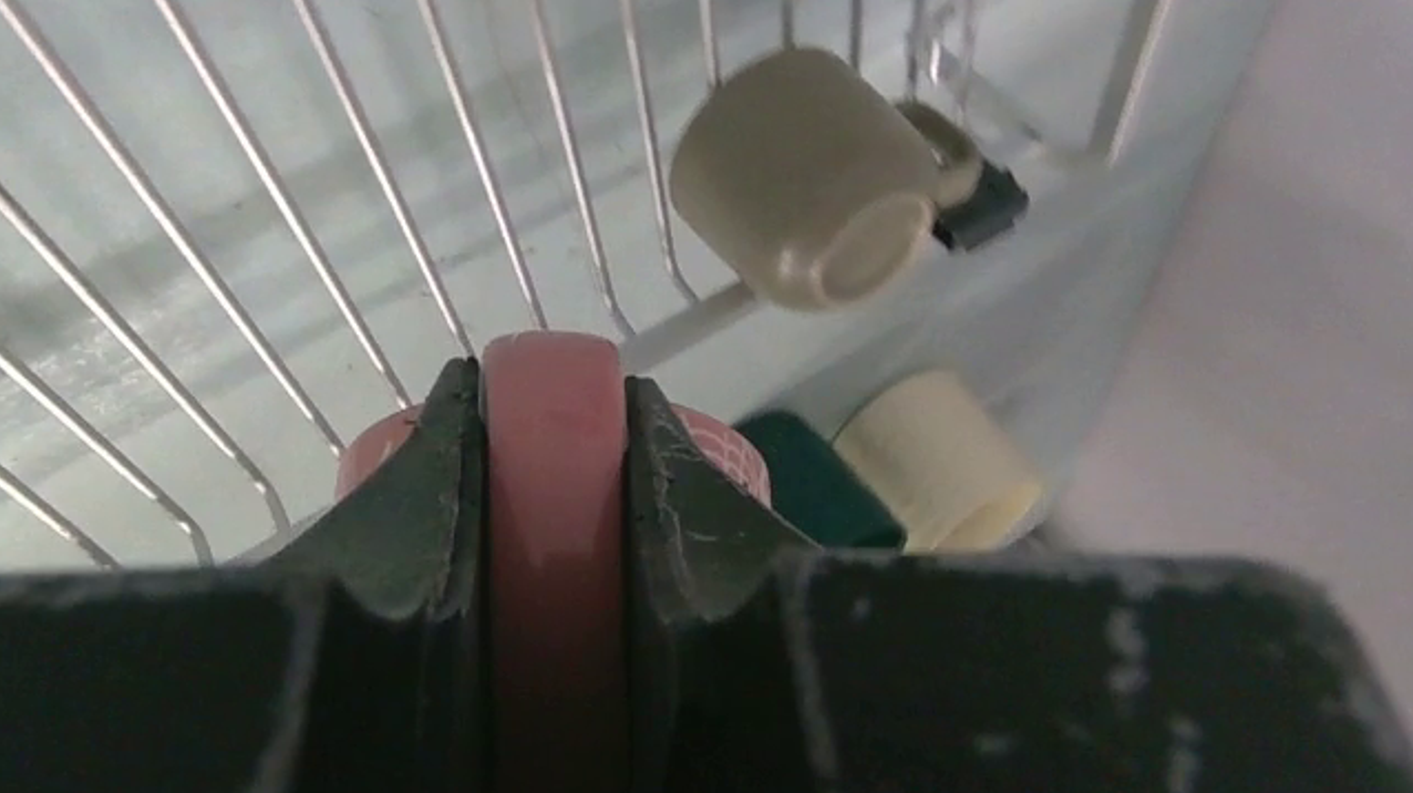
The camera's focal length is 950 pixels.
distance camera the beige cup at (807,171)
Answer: approximately 0.245 metres
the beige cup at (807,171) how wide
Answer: approximately 0.072 metres
